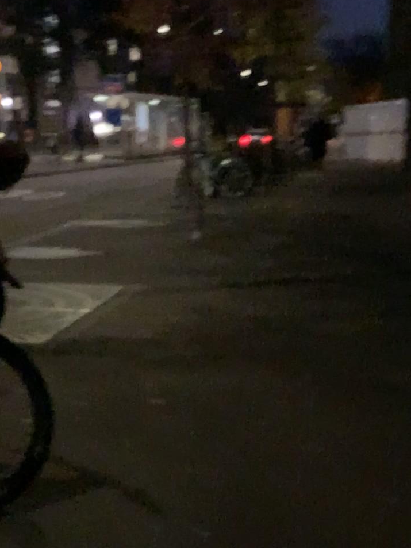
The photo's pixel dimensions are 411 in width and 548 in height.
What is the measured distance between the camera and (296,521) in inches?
118

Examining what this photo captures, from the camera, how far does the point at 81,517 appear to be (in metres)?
3.00

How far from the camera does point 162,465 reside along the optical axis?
3470 mm

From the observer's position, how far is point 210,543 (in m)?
2.84

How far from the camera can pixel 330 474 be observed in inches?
134

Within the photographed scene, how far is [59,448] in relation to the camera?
12.0ft
